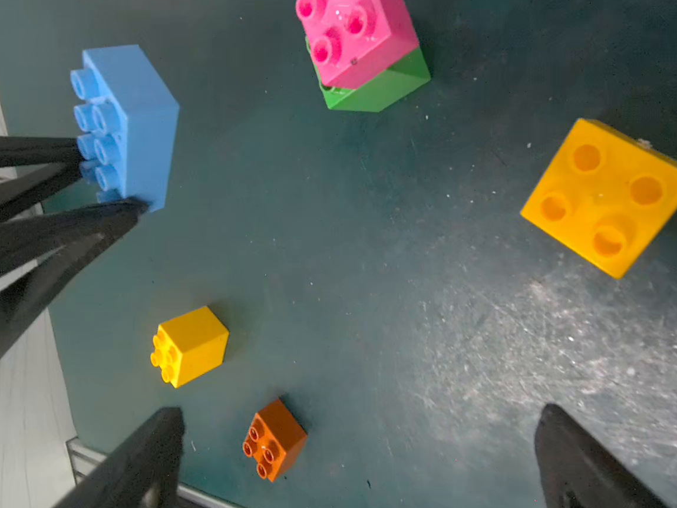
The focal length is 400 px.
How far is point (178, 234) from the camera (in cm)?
32.9
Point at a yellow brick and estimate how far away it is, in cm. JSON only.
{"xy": [608, 194], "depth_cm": 11.1}
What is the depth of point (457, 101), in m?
0.174
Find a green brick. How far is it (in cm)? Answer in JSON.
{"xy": [408, 73], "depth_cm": 16.2}
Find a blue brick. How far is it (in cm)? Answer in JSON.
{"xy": [129, 111], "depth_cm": 14.0}
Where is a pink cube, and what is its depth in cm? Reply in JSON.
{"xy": [353, 12], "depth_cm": 12.9}
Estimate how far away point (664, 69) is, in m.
0.130
